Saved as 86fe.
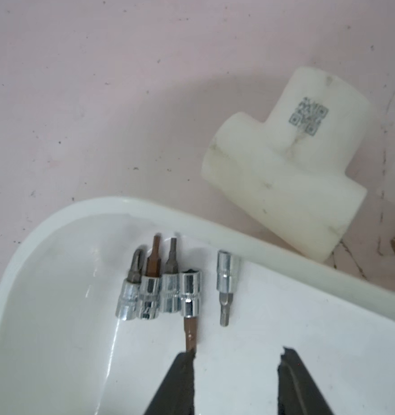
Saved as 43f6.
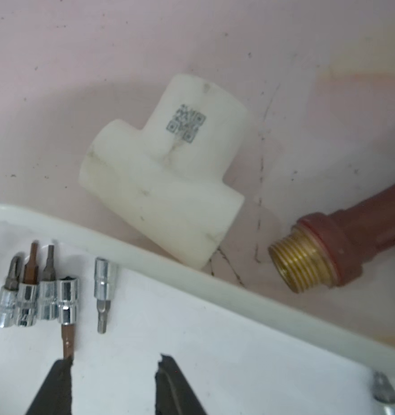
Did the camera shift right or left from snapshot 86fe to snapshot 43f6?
right

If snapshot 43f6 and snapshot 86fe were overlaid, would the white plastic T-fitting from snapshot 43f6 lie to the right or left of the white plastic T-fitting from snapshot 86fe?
left

